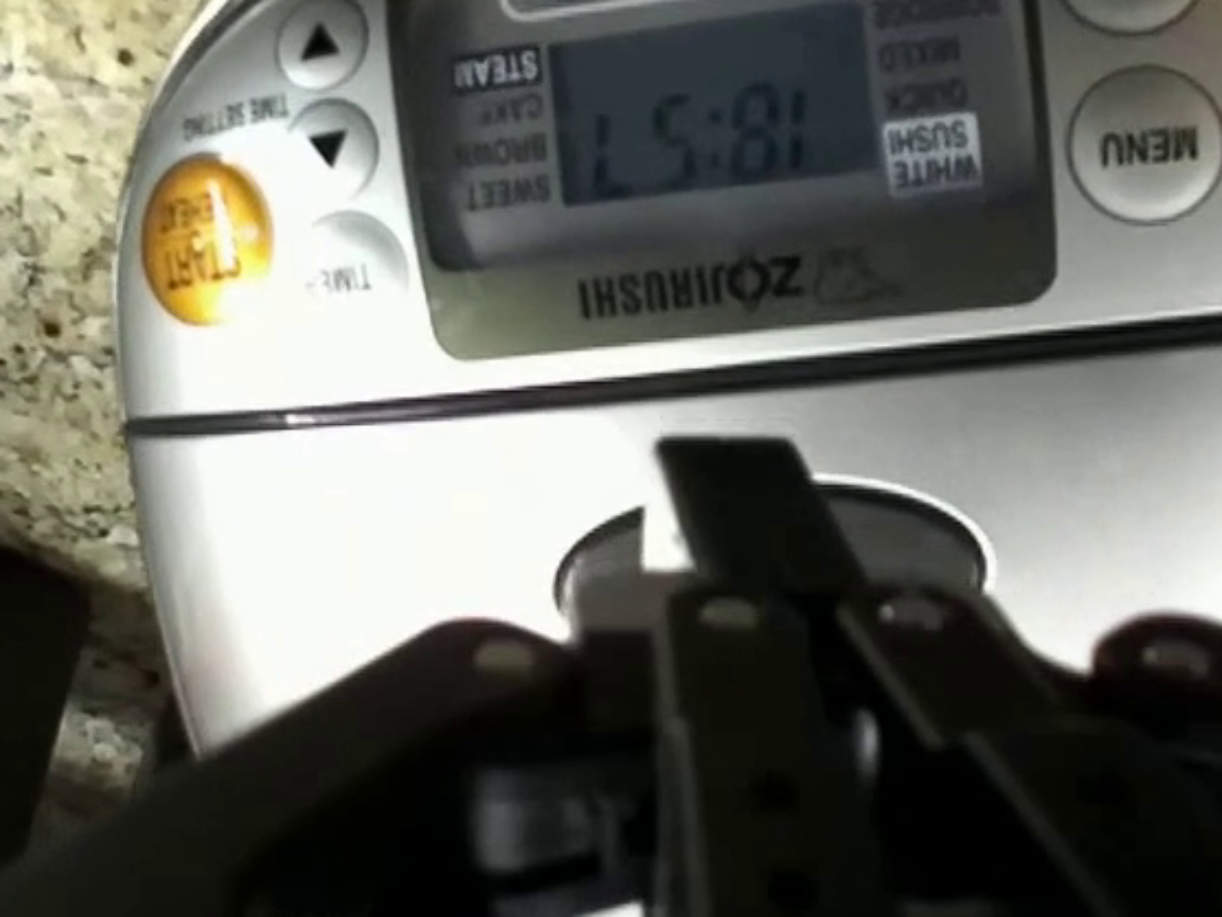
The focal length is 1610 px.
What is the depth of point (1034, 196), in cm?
21.1
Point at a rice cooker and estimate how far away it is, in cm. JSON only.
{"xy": [812, 84], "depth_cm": 21.6}
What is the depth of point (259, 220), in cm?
23.2
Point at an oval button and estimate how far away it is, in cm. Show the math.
Position in the image: (207, 216)
Endpoints: (206, 156), (206, 323)
Apparent size = 323 - 156 = 167 px
Real size: about 2.5 cm
Depth = focal length * real size / apparent size = 1610 * 2.5 / 167 = 24.1 cm
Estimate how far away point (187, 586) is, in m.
0.258
